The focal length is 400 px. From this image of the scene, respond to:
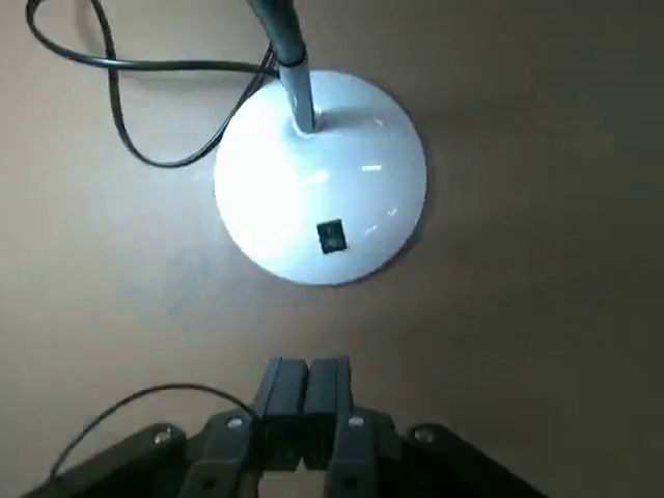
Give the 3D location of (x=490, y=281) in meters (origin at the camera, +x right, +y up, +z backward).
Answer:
(0.107, -0.020, -0.278)

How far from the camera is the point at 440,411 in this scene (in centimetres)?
28.7

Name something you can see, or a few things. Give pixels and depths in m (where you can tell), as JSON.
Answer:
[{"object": "switch", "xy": [330, 237], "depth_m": 0.248}, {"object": "cord", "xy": [115, 93]}]

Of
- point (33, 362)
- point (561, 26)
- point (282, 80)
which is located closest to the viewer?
point (282, 80)

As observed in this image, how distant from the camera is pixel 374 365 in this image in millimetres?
284

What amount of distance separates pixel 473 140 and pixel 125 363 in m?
0.29

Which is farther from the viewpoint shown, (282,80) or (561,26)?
(561,26)

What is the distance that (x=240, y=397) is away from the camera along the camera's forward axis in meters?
0.29

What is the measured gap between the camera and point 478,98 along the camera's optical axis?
26.6 cm

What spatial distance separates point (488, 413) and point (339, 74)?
0.26 meters

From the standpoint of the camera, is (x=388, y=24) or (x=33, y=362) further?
(x=33, y=362)

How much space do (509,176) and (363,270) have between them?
0.386 feet

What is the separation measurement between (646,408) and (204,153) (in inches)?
14.16

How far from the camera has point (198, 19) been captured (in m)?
0.26

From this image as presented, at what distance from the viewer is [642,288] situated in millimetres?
278

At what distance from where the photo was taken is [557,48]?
26.3 centimetres

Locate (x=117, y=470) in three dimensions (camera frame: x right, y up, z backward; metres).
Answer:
(-0.046, -0.046, -0.085)

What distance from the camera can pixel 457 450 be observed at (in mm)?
94
